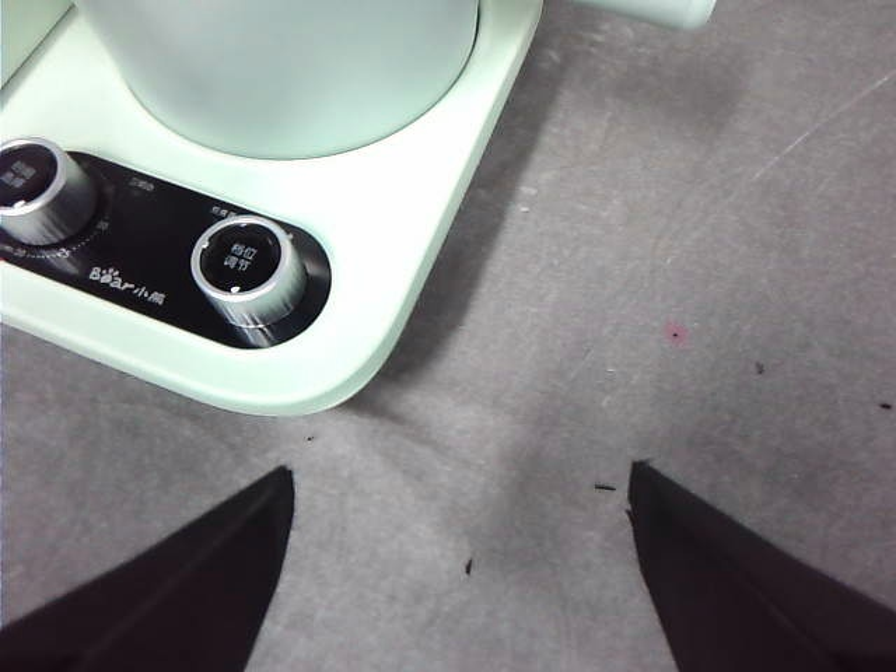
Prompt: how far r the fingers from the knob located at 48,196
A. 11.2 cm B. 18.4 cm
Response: B

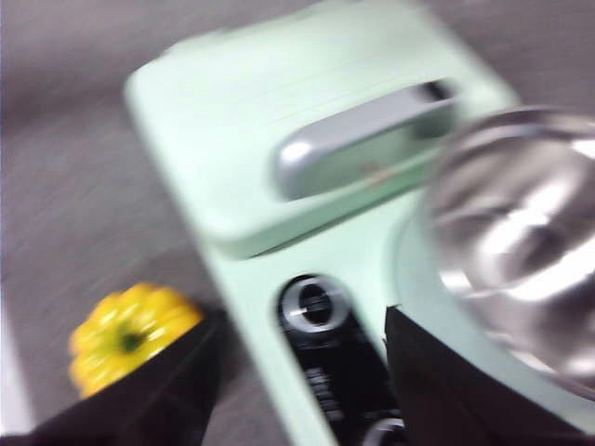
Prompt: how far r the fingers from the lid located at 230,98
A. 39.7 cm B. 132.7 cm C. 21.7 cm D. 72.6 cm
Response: C

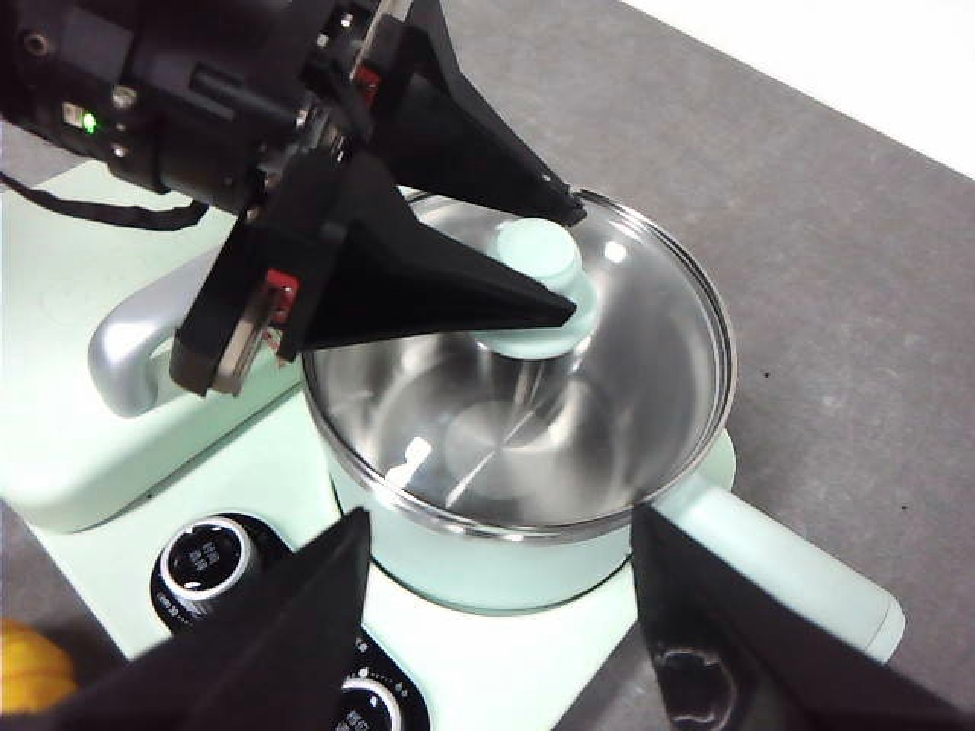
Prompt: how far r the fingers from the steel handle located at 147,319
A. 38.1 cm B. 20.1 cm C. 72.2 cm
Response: B

